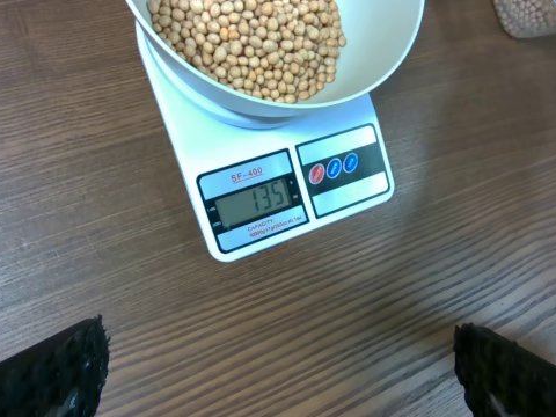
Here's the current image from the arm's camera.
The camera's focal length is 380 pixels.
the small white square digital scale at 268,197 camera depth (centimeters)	26
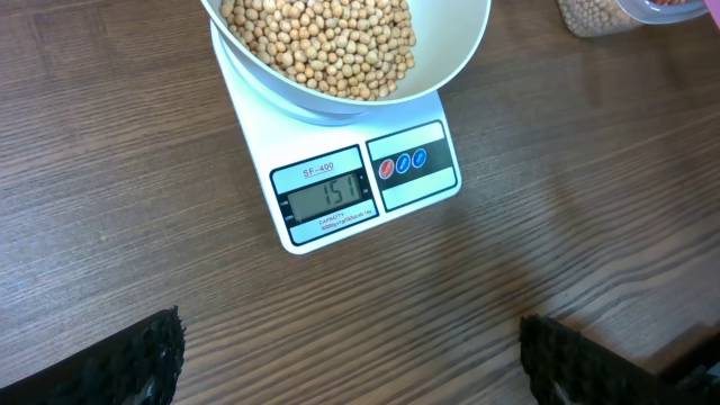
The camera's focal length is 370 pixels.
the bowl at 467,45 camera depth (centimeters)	21
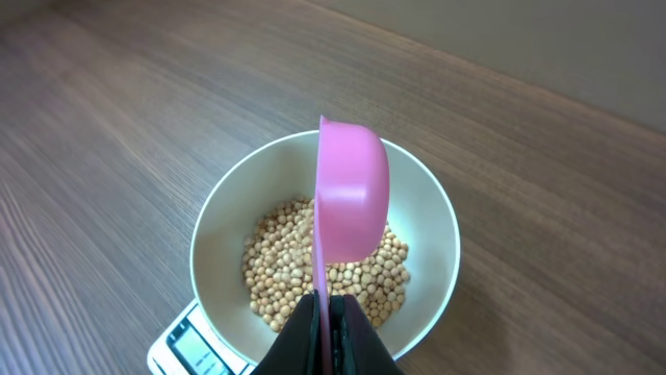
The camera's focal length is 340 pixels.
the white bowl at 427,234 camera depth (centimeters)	24
